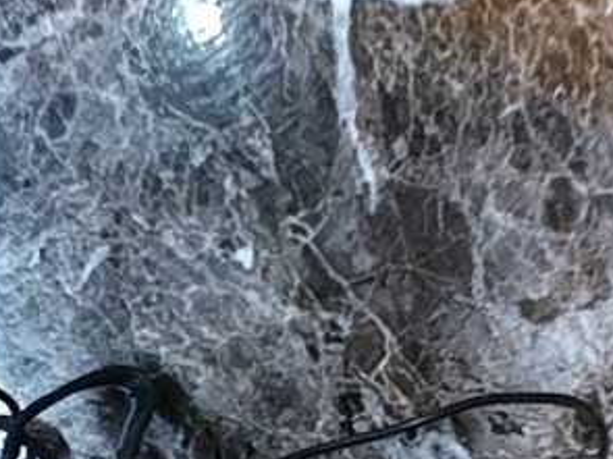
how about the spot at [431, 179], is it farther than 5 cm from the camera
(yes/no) Yes.
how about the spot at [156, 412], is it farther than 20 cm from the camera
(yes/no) No.
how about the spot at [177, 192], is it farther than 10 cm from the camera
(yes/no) Yes.
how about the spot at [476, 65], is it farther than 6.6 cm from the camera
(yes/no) Yes.
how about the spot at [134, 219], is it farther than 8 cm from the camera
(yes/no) Yes.
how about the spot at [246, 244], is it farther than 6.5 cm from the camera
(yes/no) Yes.
